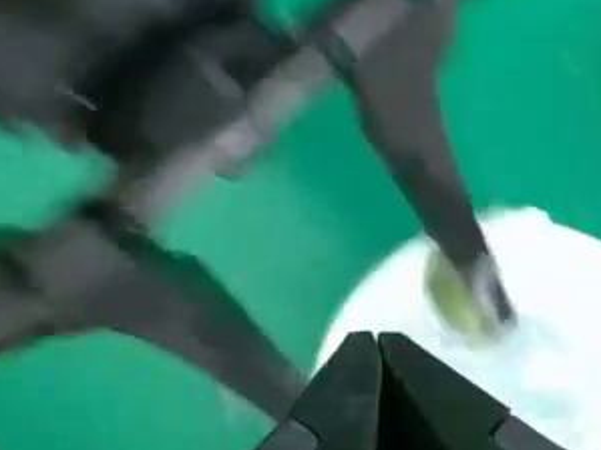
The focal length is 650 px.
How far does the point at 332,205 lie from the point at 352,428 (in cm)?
31.4

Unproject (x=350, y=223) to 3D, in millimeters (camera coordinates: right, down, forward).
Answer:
(30, 0, 378)

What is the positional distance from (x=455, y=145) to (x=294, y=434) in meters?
0.319

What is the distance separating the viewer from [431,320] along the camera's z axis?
26.0 centimetres

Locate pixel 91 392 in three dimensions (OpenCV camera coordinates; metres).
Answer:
(-0.130, 0.105, 0.408)

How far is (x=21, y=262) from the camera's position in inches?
6.31

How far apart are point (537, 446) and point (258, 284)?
326mm

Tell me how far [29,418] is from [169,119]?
33.0 centimetres

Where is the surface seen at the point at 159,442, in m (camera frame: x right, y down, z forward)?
(-0.085, 0.132, 0.393)

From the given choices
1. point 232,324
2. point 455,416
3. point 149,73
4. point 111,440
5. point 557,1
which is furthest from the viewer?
point 111,440

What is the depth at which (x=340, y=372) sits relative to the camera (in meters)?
0.087

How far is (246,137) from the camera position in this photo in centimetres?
16.7

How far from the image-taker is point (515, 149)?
359mm

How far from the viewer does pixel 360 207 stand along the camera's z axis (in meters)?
0.377

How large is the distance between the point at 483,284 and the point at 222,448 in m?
0.261

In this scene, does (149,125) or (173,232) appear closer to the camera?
(149,125)

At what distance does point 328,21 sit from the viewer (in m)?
0.160

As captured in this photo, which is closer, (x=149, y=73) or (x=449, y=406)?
(x=449, y=406)

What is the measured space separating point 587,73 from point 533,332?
0.173 metres

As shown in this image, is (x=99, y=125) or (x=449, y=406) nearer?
(x=449, y=406)

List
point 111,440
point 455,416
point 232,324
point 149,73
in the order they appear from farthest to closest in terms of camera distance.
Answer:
point 111,440, point 232,324, point 149,73, point 455,416

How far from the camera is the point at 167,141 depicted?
0.533 feet

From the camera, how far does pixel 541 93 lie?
1.175 feet
